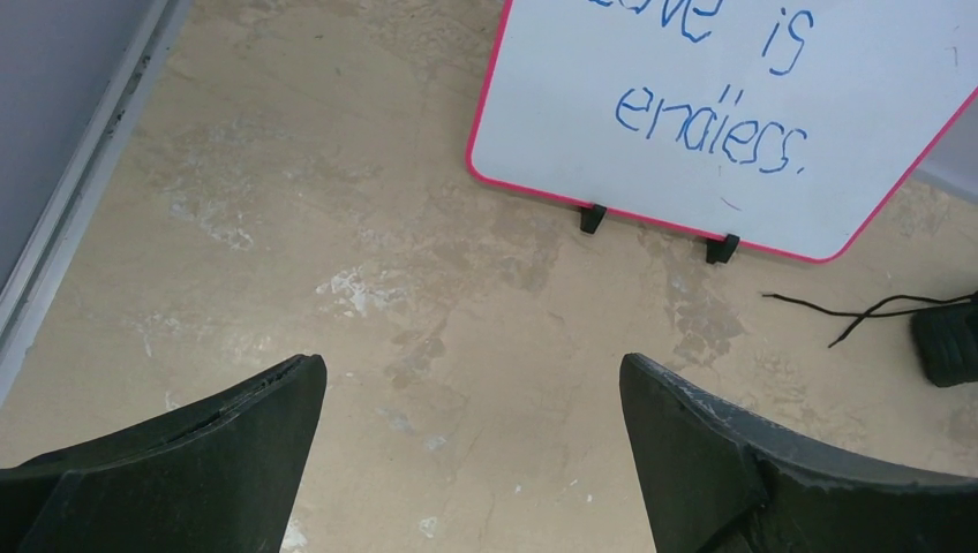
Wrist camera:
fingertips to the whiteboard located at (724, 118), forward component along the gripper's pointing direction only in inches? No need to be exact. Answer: 13 inches
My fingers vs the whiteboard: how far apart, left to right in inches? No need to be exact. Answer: right by 8 inches
